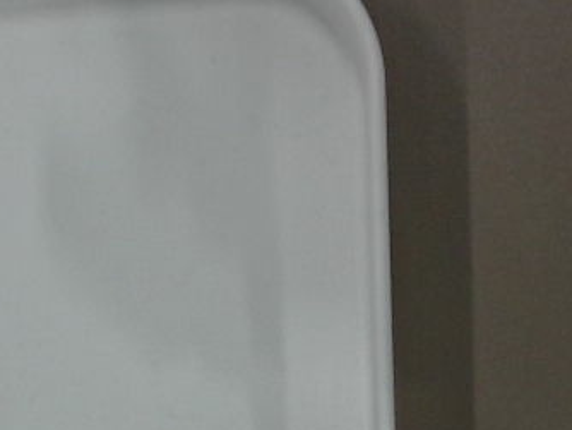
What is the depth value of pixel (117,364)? 8.4 inches.
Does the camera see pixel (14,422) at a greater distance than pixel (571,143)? Yes.
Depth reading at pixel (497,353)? 7.2 inches.
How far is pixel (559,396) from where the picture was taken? 7.1 inches.
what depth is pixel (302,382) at 7.7 inches.
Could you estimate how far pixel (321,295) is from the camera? 7.5 inches.
